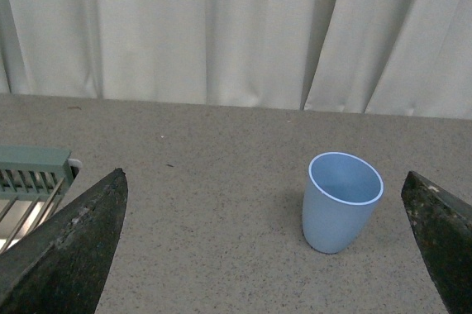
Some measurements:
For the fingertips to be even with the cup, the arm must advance 162 mm.
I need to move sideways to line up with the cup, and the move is 99 mm right.
